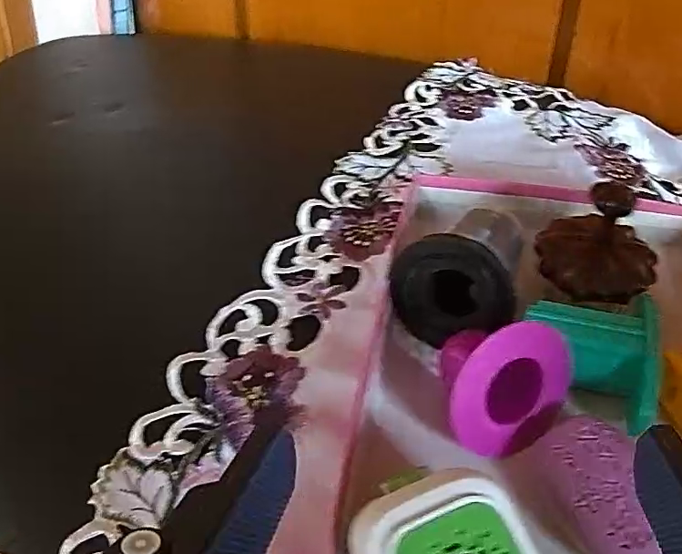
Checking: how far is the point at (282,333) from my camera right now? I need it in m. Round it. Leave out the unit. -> 0.28
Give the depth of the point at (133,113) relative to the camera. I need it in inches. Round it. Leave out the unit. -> 19
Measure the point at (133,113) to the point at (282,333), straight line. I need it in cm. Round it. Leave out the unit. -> 33
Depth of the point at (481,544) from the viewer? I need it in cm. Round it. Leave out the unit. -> 14
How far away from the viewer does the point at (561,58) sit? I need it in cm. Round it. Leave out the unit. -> 50
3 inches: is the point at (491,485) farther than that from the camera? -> yep
